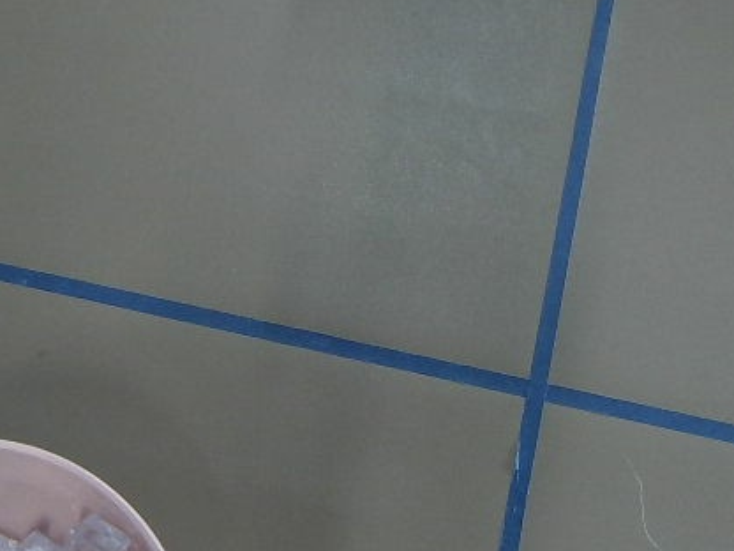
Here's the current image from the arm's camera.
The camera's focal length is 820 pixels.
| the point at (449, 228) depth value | 0.472 metres |
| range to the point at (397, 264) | 0.465 metres |
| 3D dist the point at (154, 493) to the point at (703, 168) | 0.363 metres |
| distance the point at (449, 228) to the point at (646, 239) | 0.114 metres |
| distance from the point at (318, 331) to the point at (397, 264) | 0.059 metres |
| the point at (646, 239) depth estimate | 0.472 metres |
